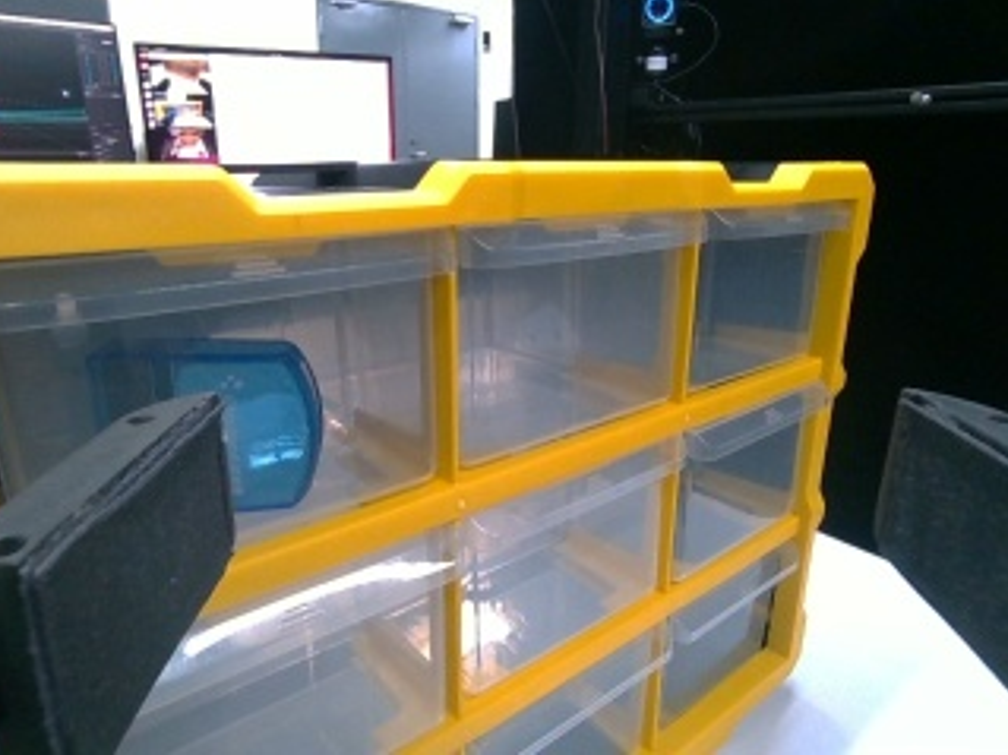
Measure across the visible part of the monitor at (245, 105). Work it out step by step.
Real span ≈ 56.7 cm
Edge pixels: (143, 105), (393, 105)
Span in pixels = 393 - 143 = 250 px
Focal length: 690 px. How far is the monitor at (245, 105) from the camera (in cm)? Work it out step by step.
Depth = focal length · real span / span in pixels = 690 · 56.7 / 250 = 156.5 cm
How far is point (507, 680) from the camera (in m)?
0.270
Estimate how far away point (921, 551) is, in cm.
8.8
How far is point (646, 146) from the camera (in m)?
1.394
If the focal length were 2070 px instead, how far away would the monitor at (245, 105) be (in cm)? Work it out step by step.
Depth = focal length · real span / span in pixels = 2070 · 56.7 / 250 = 469.5 cm
